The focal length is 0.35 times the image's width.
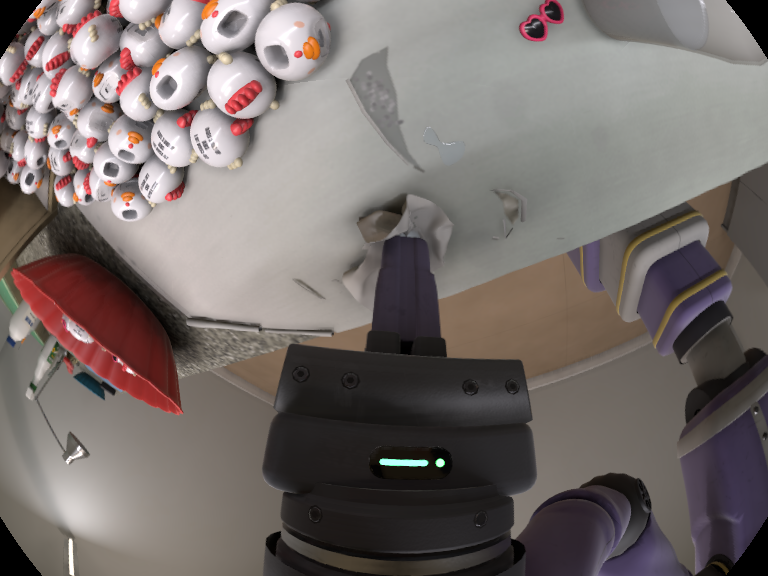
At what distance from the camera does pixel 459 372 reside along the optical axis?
68mm

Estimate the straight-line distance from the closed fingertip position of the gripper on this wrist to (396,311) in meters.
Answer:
0.045

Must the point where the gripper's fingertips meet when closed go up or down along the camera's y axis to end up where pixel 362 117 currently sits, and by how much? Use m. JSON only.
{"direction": "up", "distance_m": 0.045}

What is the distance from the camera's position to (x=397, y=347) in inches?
3.18

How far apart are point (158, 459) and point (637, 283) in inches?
102.47

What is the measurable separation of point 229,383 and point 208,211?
8.325 feet

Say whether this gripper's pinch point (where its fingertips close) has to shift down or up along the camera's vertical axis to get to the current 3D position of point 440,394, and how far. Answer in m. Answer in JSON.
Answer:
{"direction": "down", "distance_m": 0.046}

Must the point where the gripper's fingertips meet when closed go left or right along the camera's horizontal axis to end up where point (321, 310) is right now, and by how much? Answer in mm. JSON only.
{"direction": "left", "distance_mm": 50}

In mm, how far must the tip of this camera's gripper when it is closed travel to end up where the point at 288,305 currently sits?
86

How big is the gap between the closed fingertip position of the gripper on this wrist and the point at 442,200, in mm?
31

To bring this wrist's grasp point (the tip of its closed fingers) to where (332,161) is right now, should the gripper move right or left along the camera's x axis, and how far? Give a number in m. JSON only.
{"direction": "left", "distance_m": 0.031}

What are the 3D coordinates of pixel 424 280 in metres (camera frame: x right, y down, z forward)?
(0.016, -0.003, 0.103)

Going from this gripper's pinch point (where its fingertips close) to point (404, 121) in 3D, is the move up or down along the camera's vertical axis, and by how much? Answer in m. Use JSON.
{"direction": "up", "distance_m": 0.043}

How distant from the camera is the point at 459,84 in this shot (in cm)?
7.4

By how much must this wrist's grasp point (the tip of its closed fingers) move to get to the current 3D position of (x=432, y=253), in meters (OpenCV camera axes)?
(0.014, 0.002, 0.002)

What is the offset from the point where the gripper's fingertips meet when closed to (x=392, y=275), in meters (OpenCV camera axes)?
(-0.007, 0.014, -0.025)

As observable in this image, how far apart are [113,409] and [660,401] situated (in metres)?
3.932

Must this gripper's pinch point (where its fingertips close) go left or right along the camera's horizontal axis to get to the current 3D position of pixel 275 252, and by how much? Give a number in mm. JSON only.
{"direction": "left", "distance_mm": 68}

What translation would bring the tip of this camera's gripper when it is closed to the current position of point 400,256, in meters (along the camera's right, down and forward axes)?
(-0.003, 0.005, -0.016)

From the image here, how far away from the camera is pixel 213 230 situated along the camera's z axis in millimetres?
125
